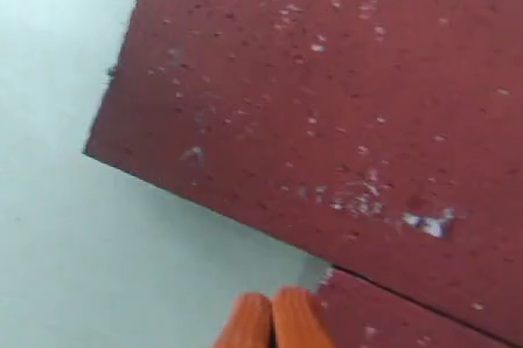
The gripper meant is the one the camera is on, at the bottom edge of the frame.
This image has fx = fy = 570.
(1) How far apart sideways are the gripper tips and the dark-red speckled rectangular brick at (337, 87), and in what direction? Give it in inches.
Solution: right 0.9
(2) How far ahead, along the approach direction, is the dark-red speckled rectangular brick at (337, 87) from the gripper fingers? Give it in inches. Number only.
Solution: 4.2
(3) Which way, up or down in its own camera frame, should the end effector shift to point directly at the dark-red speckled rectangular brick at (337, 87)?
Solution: up
